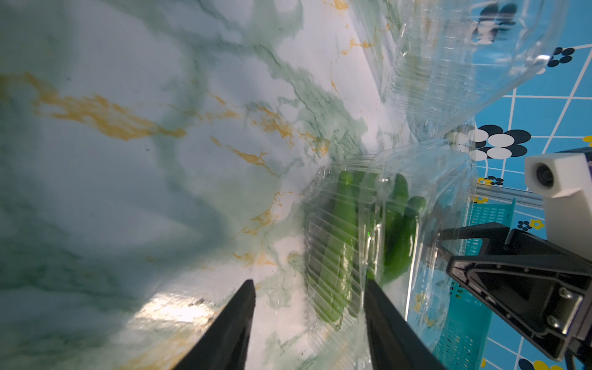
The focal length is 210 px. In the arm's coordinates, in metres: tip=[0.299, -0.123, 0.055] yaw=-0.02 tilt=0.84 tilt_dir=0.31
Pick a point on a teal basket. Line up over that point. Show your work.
Teal basket: at (459, 348)
Going straight down, the gripper lands at: (254, 252)
Offset right in the image ≈ 0.331 m
Offset up in the image ≈ -0.288 m
Image right, in the arm's axes = (cos(yaw), sin(yaw)) = (cos(-0.02), sin(-0.02)) = (1.000, -0.020)
Image up, in the arm's axes = (-sin(yaw), cos(yaw)) = (0.020, 1.000)
Move = offset right × image right + offset up × image up = 0.331 × (1.000, -0.020) + (-0.288) × (0.020, 1.000) = (0.325, -0.295) m
New position = tip + move = (0.299, -0.123) + (0.325, -0.295) = (0.624, -0.418) m
Distance to move = √(0.325² + (-0.295)²) = 0.439 m
Lined up before the move (within 0.02 m)? 0.439 ≥ 0.02, so no
